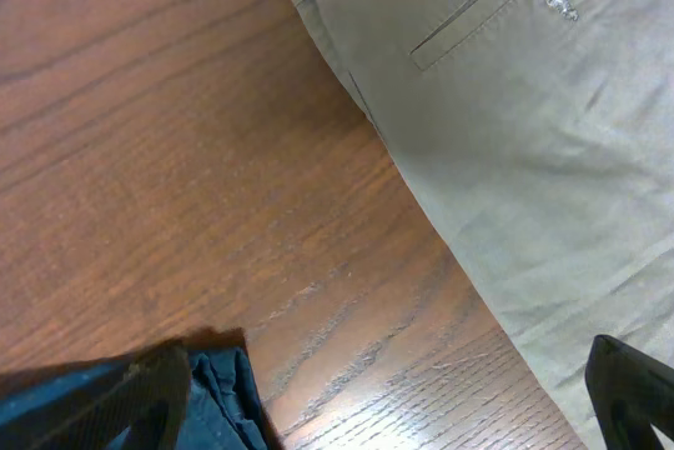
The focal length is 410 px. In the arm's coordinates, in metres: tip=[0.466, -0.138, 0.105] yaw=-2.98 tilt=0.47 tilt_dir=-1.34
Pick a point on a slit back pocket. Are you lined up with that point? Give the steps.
Slit back pocket: pixel (436, 44)
Spot straight below the gripper: (392, 301)
Error right in the picture: about 0.020 m
Error up in the picture: about 0.124 m
Picture right, in the arm's axes = (cos(yaw), sin(yaw)) = (cos(-2.98), sin(-2.98)) = (-0.987, -0.161)
Picture up, in the arm's axes = (-sin(yaw), cos(yaw)) = (0.161, -0.987)
Move = error right * picture right + error up * picture up = 0.020 * (-0.987, -0.161) + 0.124 * (0.161, -0.987) = (0.000, -0.126) m
Goal = tip + move = (0.466, -0.138) + (0.000, -0.126) = (0.466, -0.264) m
Distance to move = sqrt(0.000^2 + (-0.126)^2) = 0.126 m
Lined up (within 0.02 m)? 0.126 >= 0.02, so no
